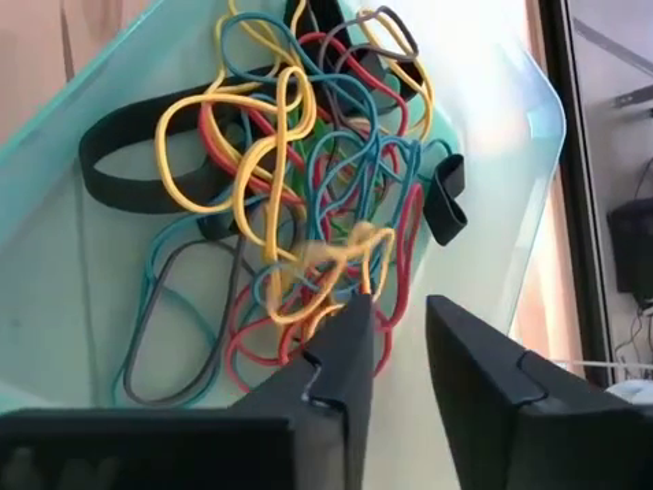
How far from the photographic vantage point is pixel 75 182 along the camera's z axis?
16.8cm

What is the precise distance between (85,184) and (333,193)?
10.1 centimetres

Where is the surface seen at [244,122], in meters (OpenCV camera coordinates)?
(-0.032, -0.048, 0.179)

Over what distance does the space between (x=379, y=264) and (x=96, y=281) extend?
122mm

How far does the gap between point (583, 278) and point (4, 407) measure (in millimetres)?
384

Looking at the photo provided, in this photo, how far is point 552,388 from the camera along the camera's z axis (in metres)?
0.061

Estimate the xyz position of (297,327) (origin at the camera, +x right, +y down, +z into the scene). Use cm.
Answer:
(-1.2, 3.5, 19.1)

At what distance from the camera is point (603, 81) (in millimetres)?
2393

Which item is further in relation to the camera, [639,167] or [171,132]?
[639,167]

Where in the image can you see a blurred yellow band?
[336, 256]

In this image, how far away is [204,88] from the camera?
0.184 metres

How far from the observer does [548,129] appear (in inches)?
9.83

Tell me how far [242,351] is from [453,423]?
0.120 metres

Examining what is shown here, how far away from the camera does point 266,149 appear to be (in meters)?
0.170

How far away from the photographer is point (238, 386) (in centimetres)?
19.1

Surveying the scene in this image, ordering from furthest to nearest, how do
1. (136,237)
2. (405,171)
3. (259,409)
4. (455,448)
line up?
(405,171)
(136,237)
(455,448)
(259,409)

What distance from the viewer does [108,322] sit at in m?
0.169
